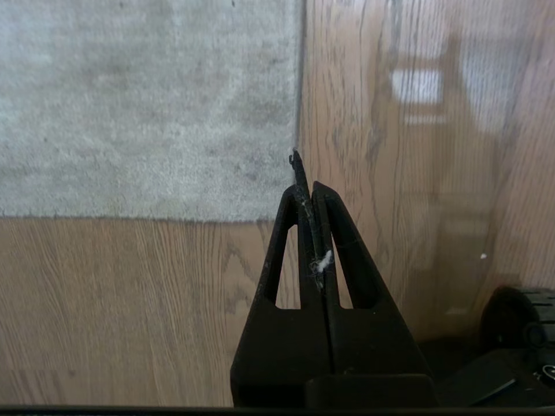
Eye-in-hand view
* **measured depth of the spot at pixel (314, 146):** 50.7 cm
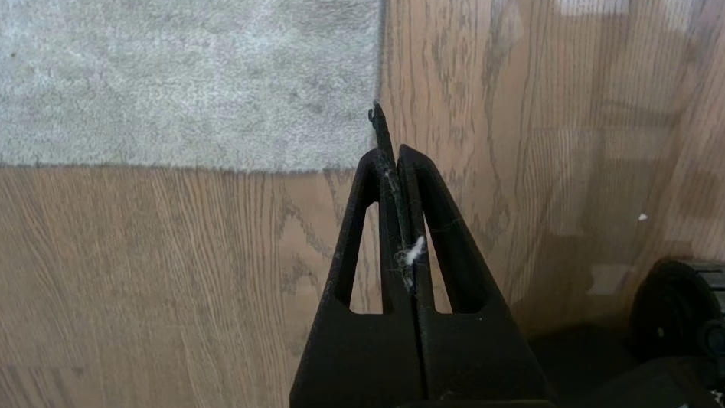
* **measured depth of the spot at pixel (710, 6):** 43.0 cm
